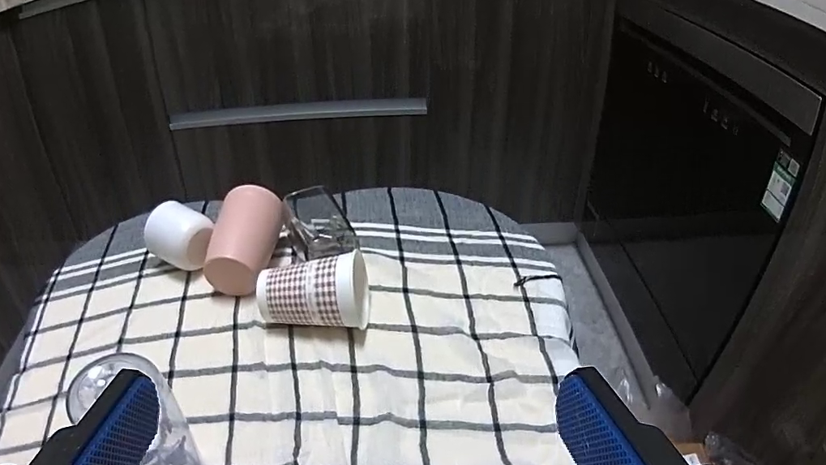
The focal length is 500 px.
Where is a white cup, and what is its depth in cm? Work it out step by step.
Location: (176, 233)
Edges: (166, 260), (191, 208)
Size in pixels = sqrt((191 - 166)^2 + (260 - 208)^2) = 58 px
True size ≈ 6.4 cm
Depth = focal length * true size / size in pixels = 500 * 6.4 / 58 = 55.2 cm
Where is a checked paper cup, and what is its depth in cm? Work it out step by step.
Location: (324, 291)
Edges: (308, 261), (317, 326)
Size in pixels = sqrt((317 - 308)^2 + (326 - 261)^2) = 66 px
True size ≈ 5.8 cm
Depth = focal length * true size / size in pixels = 500 * 5.8 / 66 = 43.9 cm
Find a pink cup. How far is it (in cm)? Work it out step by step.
Location: (248, 226)
Edges: (224, 294), (262, 187)
Size in pixels = sqrt((262 - 224)^2 + (294 - 187)^2) = 114 px
True size ≈ 12.3 cm
Depth = focal length * true size / size in pixels = 500 * 12.3 / 114 = 53.9 cm
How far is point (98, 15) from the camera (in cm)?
92.1
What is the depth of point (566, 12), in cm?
90.9
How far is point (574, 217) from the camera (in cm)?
120.7
